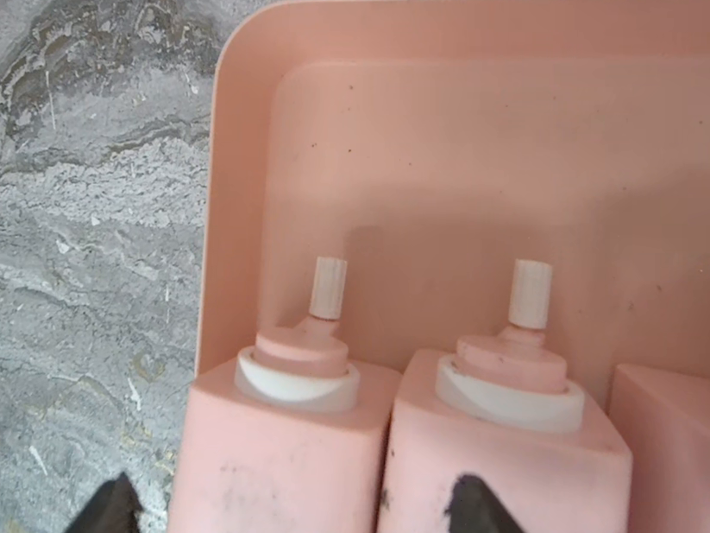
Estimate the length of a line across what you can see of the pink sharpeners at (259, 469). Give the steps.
True size ≈ 5.2 cm
Opposite edges: (177, 457), (377, 487)
Size in pixels = √((377 − 177)² + (487 − 457)²) = 202 px
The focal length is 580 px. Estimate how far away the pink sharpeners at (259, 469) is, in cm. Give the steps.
Distance = focal length × true size / size in pixels = 580 × 5.2 / 202 = 14.9 cm
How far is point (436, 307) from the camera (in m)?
0.210
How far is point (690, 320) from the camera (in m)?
0.188
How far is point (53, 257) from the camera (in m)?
0.259
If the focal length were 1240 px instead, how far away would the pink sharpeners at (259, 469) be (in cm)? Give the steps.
Distance = focal length × true size / size in pixels = 1240 × 5.2 / 202 = 31.9 cm
